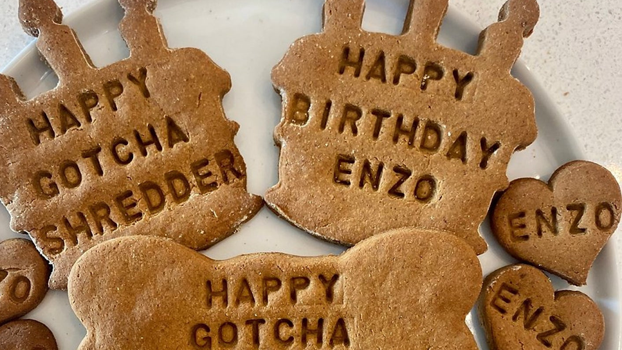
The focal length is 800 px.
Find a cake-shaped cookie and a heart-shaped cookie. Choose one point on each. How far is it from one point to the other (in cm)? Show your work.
Cake-shaped cookie: pixel (399, 113), depth ≈ 29.7 cm
Heart-shaped cookie: pixel (536, 320), depth ≈ 29.9 cm
Difference in the image plane ≈ 9.3 cm
Depth difference = 29.9 − 29.7 = 0.2 cm
Straight-line distance = √(difference in the image plane² + depth difference²) = √(9.3² + 0.2²) = 9.3 cm
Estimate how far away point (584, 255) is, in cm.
29.9
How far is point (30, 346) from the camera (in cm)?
29.9
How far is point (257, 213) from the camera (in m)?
0.305
